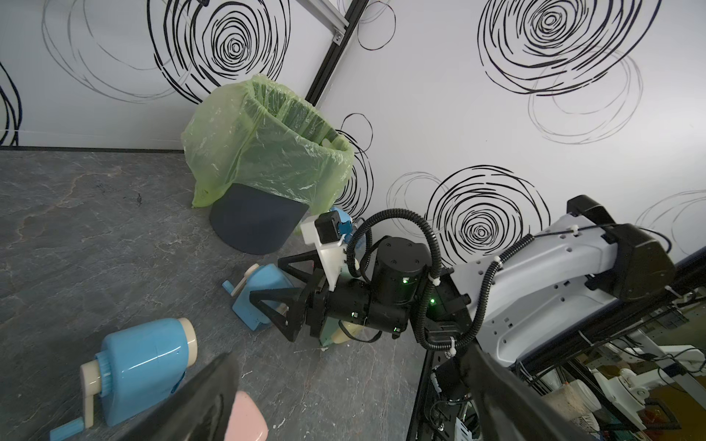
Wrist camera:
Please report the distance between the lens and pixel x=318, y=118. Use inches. 20.0 inches, roughly.
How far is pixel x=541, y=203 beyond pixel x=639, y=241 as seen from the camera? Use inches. by 14.8 inches
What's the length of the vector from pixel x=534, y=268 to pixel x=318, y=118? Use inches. Estimated: 17.3 inches.
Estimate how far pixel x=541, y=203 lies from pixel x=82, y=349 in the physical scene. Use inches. Estimated: 34.7 inches.
